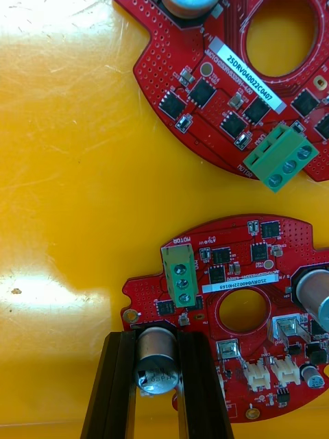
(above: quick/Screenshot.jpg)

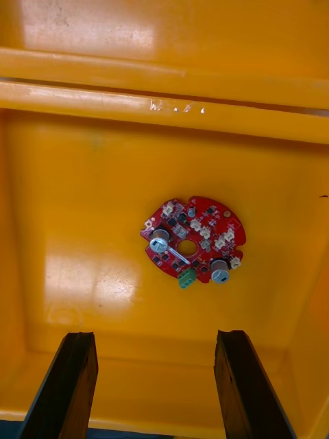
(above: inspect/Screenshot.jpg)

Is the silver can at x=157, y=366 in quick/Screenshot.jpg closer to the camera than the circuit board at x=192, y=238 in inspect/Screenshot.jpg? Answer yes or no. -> yes
